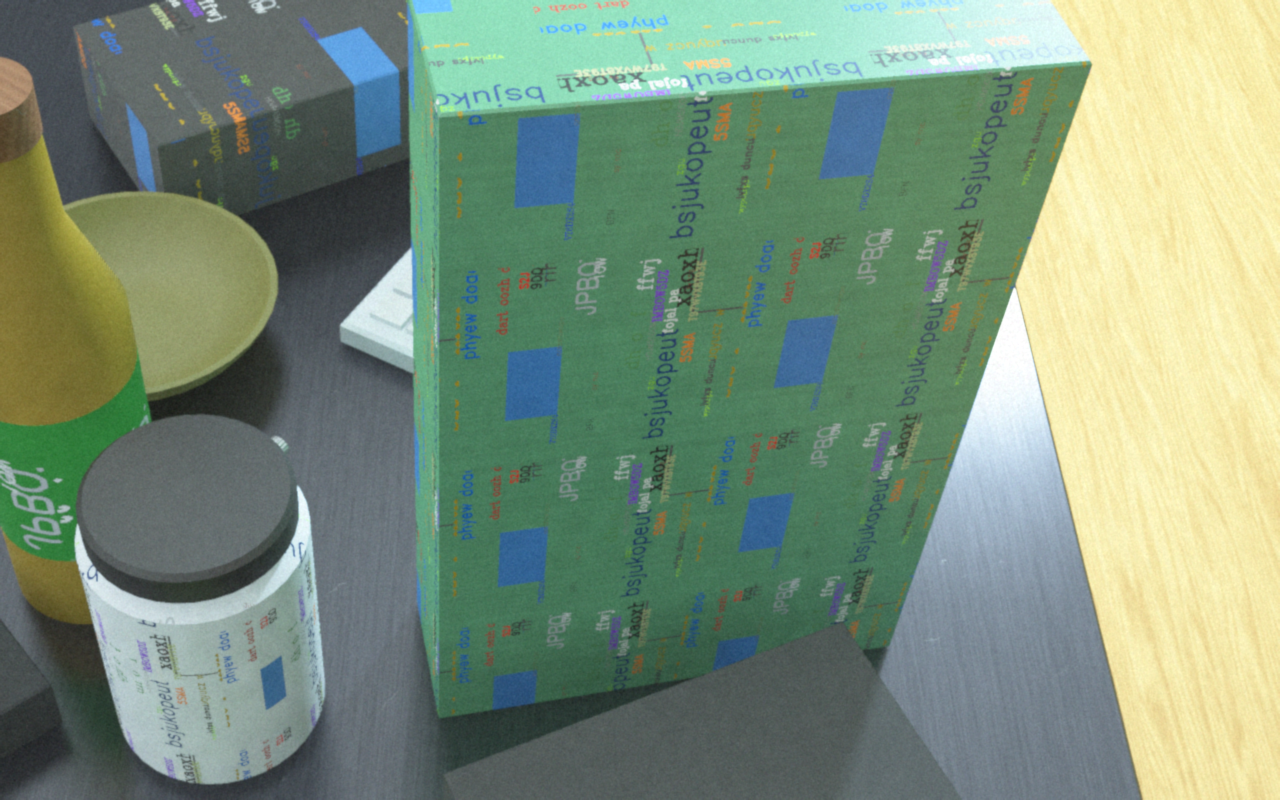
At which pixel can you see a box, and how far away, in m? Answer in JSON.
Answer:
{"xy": [249, 94], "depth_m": 0.778}

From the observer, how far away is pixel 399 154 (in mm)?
837

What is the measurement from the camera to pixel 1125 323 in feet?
6.661

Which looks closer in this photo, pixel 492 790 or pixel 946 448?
pixel 492 790

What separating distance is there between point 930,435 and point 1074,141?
1793 millimetres

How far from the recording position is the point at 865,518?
1.965ft

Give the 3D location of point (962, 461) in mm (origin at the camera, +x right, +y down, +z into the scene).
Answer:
(141, 27, 740)

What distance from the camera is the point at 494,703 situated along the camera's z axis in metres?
0.631

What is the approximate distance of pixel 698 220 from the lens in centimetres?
47.0

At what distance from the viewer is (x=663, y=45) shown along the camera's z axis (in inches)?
17.66

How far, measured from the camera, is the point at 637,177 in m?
0.452

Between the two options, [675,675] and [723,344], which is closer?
[723,344]

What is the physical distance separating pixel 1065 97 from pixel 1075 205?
1.767 m

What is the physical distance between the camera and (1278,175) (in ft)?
7.381

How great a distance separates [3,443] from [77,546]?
5.5cm

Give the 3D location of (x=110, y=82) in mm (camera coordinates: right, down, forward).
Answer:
(-244, -146, 779)

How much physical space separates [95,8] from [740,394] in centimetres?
53.4
